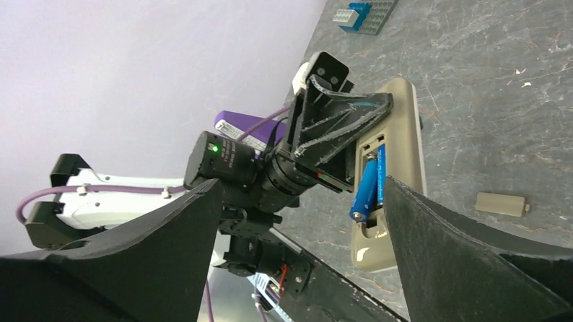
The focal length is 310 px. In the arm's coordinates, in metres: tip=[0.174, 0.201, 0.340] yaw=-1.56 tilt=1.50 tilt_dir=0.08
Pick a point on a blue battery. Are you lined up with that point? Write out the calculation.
Blue battery: at (366, 190)
Where the gripper would land if lowered straight down: (362, 210)
Error right in the image ≈ 0.001 m
Error up in the image ≈ 0.013 m
Image right, in the arm's axes = (cos(yaw), sin(yaw)) = (cos(-1.56), sin(-1.56)) = (0.011, -1.000)
Image up, in the arm's axes = (-sin(yaw), cos(yaw)) = (1.000, 0.011)
Move = error right × image right + error up × image up = 0.001 × (0.011, -1.000) + 0.013 × (1.000, 0.011) = (0.013, -0.001) m
New position = tip + move = (0.174, 0.201) + (0.013, -0.001) = (0.187, 0.200) m
Distance to move = √(0.013² + (-0.001)²) = 0.013 m
Lined up (within 0.02 m)? 0.013 < 0.02, so yes
